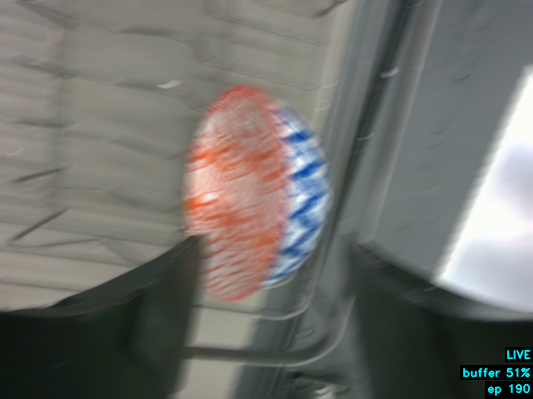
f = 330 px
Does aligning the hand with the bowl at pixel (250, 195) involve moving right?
No.
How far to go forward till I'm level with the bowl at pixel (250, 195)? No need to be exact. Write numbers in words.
Five centimetres.
